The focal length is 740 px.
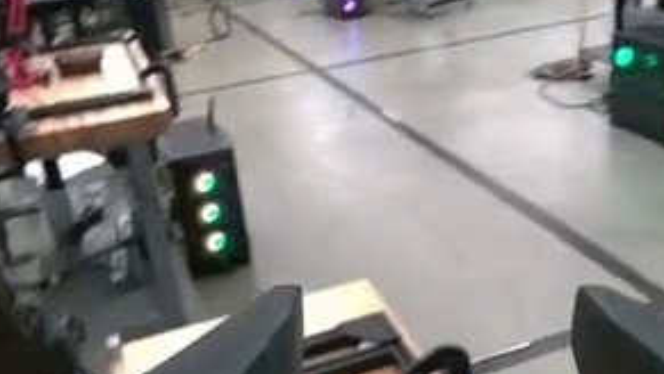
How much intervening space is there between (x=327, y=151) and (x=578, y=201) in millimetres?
1358

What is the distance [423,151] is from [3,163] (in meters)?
2.264

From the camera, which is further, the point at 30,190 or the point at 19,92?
the point at 30,190

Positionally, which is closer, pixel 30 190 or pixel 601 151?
pixel 30 190

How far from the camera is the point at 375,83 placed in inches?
193.90

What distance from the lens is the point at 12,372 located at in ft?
2.215

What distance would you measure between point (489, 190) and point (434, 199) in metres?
0.248

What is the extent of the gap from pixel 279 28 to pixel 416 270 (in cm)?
443.5

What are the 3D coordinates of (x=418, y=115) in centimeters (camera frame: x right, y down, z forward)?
(50.3, -41.4, 424.8)

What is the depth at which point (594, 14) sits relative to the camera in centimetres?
546.9

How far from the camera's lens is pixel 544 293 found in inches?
95.75

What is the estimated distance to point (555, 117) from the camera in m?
3.968

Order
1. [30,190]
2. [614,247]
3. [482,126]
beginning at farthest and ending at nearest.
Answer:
[482,126], [30,190], [614,247]

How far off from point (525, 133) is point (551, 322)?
5.596 ft

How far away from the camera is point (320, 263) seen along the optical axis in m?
2.798

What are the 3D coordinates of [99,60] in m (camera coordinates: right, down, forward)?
(-0.768, -0.421, 2.515)

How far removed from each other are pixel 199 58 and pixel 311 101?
1640mm

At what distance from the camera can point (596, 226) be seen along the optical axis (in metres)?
2.820

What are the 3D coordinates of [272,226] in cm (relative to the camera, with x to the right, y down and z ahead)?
(-24.3, 16.6, 313.3)

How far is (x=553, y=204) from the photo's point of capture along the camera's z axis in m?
3.027

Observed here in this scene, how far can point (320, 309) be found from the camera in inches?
36.90

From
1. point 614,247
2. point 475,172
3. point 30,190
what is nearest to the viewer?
point 614,247
